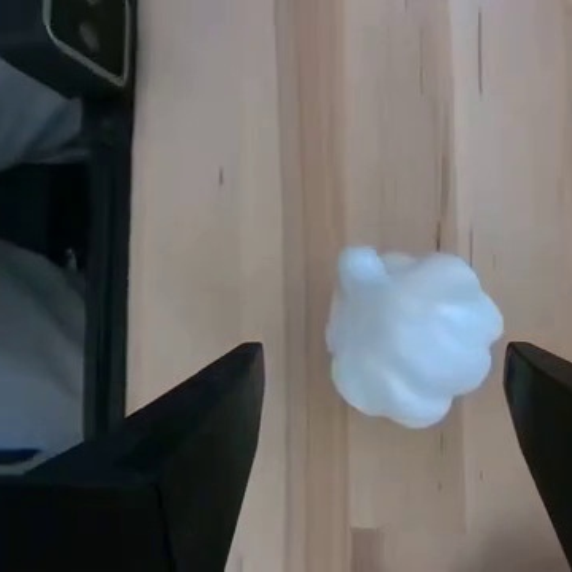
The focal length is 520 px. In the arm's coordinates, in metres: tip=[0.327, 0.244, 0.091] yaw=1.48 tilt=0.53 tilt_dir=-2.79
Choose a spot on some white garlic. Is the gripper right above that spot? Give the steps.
White garlic: at (410, 337)
Going straight down, the gripper lands at: (420, 362)
Offset right in the image ≈ -0.003 m
Offset up in the image ≈ 0.008 m
Image right, in the arm's axes = (cos(yaw), sin(yaw)) = (cos(1.48), sin(1.48)) = (0.091, 0.996)
Image up, in the arm's axes = (-sin(yaw), cos(yaw)) = (-0.996, 0.091)
Move = offset right × image right + offset up × image up = -0.003 × (0.091, 0.996) + 0.008 × (-0.996, 0.091) = (-0.008, -0.002) m
New position = tip + move = (0.327, 0.244) + (-0.008, -0.002) = (0.319, 0.242) m
Distance to move = √((-0.008)² + (-0.002)²) = 0.008 m
Lined up (within 0.02 m)? 0.008 < 0.02, so yes
